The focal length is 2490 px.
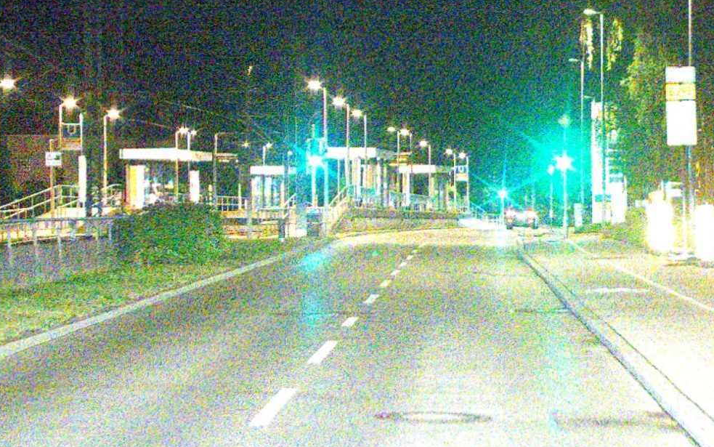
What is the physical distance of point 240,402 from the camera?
17934 mm

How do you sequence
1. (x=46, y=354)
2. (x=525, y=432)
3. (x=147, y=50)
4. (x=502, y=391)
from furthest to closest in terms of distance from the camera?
(x=147, y=50), (x=46, y=354), (x=502, y=391), (x=525, y=432)

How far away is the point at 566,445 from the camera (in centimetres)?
1501

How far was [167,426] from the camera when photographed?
1595 centimetres

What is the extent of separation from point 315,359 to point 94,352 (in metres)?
2.12

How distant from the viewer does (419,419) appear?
16761mm

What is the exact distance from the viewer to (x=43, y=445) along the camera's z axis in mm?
14721

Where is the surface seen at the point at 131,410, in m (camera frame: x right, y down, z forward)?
(-1.54, 1.27, 17.06)

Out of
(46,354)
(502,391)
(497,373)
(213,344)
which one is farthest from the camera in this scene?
(213,344)

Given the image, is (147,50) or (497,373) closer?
(497,373)

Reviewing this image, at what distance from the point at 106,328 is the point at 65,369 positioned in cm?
589

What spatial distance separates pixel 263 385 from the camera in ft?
63.9

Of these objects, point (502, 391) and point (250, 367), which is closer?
point (502, 391)

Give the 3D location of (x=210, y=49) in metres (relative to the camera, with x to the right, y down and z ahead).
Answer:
(-4.42, -5.21, 75.18)

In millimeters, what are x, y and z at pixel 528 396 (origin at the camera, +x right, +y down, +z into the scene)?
(1288, 1291, 18684)

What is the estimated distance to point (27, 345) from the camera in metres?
22.6

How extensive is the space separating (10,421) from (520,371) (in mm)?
6141

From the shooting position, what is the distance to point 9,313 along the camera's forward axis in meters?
27.0

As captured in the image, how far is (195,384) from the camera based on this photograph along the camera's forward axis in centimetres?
1932

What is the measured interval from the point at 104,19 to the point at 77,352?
2088cm

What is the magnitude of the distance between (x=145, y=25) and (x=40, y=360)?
866 inches

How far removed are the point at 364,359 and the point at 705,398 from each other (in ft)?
18.3
